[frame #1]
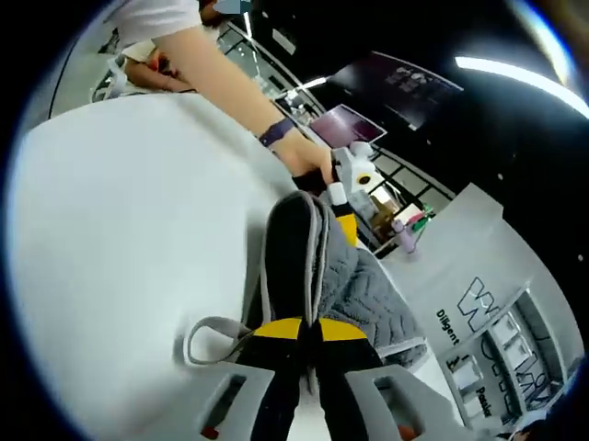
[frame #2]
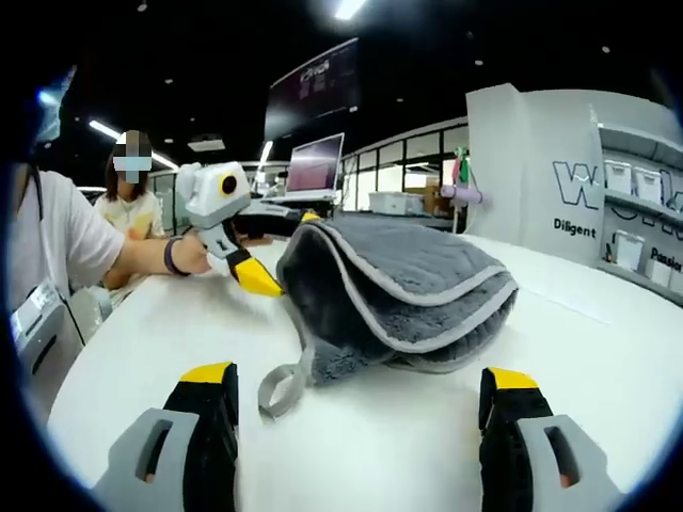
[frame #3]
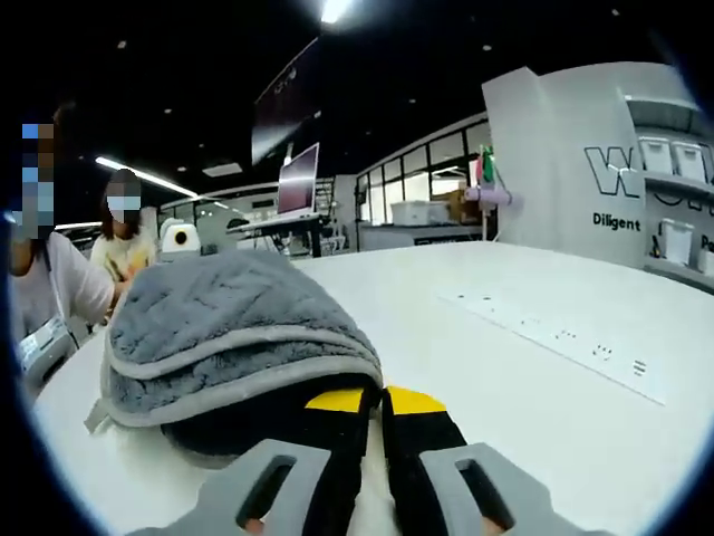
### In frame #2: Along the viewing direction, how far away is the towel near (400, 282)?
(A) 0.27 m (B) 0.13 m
B

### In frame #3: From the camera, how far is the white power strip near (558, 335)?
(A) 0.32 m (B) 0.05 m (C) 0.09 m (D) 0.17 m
D

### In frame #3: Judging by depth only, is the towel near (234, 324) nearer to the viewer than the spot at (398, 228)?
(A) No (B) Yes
B

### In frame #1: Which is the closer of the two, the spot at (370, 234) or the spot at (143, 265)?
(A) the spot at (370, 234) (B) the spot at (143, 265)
B

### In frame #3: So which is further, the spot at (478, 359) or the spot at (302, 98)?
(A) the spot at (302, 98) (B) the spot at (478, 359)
A

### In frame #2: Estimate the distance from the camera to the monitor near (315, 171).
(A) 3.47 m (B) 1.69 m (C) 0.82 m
C

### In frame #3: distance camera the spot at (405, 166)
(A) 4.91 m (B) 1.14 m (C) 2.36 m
A

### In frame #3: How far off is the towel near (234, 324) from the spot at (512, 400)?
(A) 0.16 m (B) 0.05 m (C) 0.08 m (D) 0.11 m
A

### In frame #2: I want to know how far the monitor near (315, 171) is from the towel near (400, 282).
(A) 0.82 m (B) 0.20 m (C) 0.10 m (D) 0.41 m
A

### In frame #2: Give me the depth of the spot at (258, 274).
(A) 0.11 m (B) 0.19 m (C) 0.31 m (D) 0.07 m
B

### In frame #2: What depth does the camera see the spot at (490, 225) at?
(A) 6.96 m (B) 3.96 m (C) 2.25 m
C

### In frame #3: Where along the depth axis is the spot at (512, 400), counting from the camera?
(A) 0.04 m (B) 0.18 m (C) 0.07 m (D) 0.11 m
D

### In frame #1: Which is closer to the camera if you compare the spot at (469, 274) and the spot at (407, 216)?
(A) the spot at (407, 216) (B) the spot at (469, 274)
B

